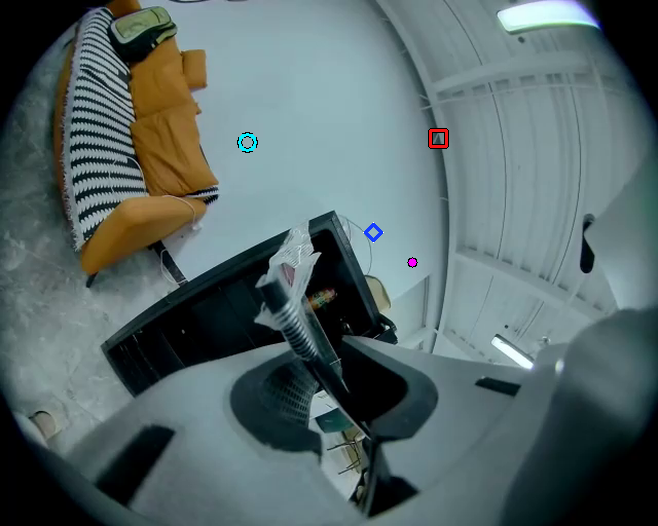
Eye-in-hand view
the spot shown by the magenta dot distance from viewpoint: 1.65 m.
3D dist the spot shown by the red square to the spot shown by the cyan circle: 1.89 m.
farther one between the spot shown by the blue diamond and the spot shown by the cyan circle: The spot shown by the blue diamond.
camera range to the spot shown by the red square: 1.23 m.
